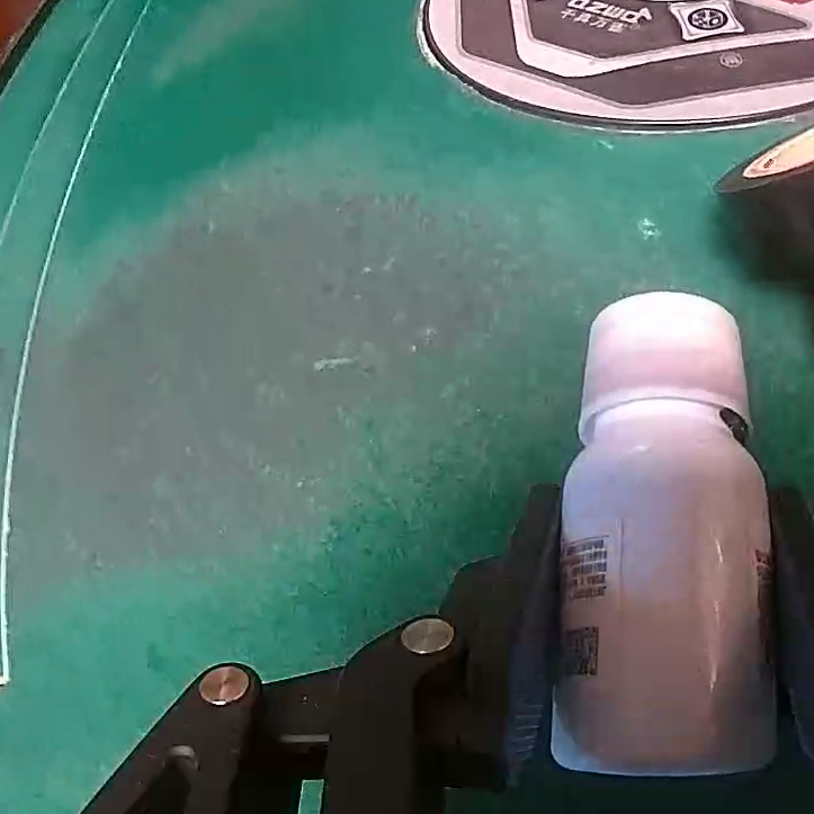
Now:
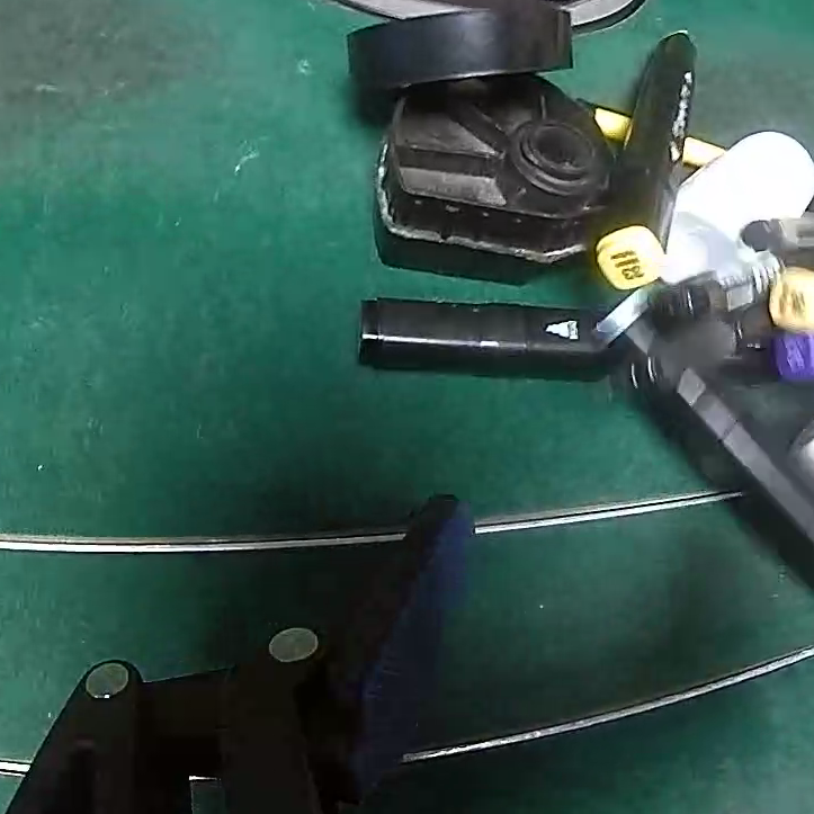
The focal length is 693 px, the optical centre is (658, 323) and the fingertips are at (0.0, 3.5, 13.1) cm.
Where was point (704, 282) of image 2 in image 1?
out of view
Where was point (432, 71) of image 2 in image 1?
out of view
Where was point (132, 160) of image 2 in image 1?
[500, 428]
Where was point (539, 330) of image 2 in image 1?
out of view
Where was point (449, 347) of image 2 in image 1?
out of view
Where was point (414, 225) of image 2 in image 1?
out of view
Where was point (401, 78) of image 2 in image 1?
out of view
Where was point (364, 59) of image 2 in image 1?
[773, 216]
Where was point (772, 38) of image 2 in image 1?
out of view
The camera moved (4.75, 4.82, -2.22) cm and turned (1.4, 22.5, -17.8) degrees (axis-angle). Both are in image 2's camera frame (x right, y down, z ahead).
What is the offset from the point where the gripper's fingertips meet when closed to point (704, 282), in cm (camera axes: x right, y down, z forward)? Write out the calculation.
In image 1: out of view, so can't triangulate
Depth ≈ 16.5 cm
Right of the camera = (x − centre x) × depth ÷ focal length = (704 − 658) × 16.5 ÷ 693 = 1.1 cm
Down from the camera = (y − centre y) × depth ÷ focal length = (282 − 323) × 16.5 ÷ 693 = -1.0 cm
Offset = (right, down, depth) − fingertips = (1.1, -1.0, 16.5) − (0.0, 3.5, 13.1) = (1.1, -4.5, 3.4) cm
Would closing now pinch that exact spot? no
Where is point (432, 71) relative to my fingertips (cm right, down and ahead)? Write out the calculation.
In image 1: out of view, so can't triangulate
Depth ≈ 14.6 cm
Right of the camera ≈ -5.2 cm
Down from the camera ≈ -5.8 cm
Offset = (right, down, depth) − fingertips = (-5.2, -5.8, 14.6) − (0.0, 3.5, 13.1) = (-5.2, -9.3, 1.5) cm
Would closing now pinch that exact spot? no
